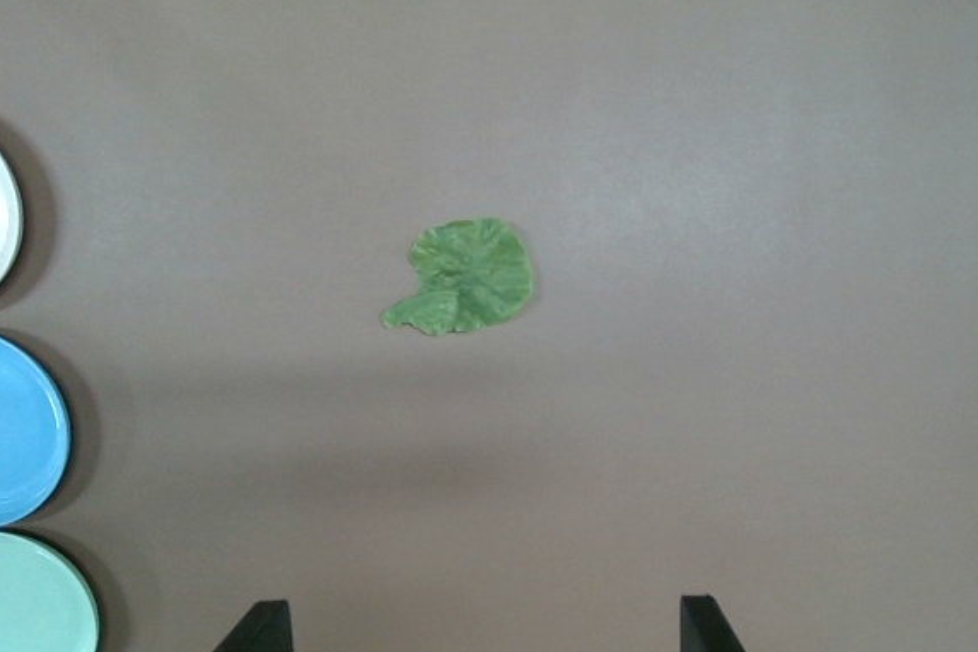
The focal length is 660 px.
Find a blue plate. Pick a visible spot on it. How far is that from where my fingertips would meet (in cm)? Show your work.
Where the fingertips would meet: pixel (487, 606), depth ≈ 16.4 cm
Blue plate: pixel (24, 415), depth ≈ 63.6 cm
Forward = object depth - fingertip depth = 63.6 - 16.4 = 47.2 cm
Right of the fingertips ≈ -48.1 cm
Down from the fingertips ≈ -1.2 cm
Total distance = √(forward² + right² + down²) = √(47.2² + (-48.1)² + (-1.2)²) = 67.4 cm
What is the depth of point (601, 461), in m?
0.64
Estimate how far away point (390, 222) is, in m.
0.61
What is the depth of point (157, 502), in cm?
65.8
